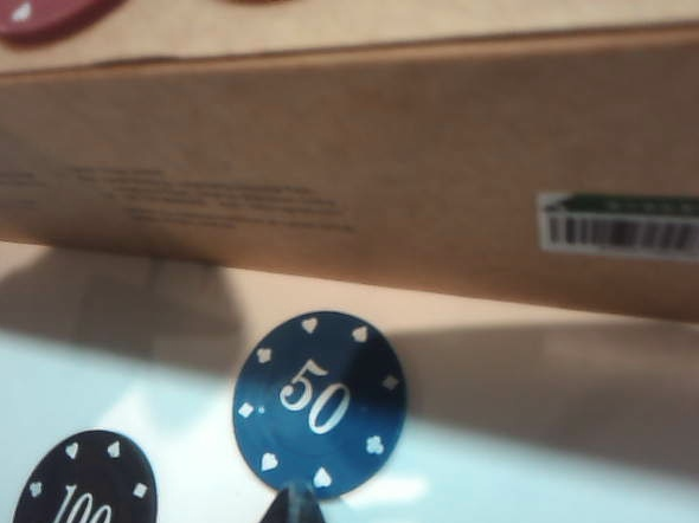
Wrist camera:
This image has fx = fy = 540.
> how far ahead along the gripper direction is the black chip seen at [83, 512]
around 0.5 in
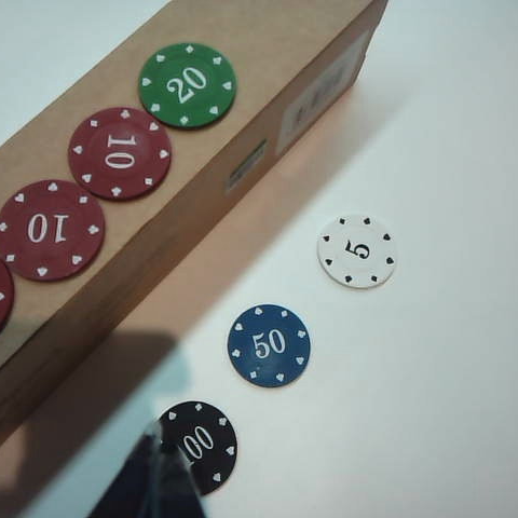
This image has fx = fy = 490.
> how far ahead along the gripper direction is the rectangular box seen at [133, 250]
around 3.9 in
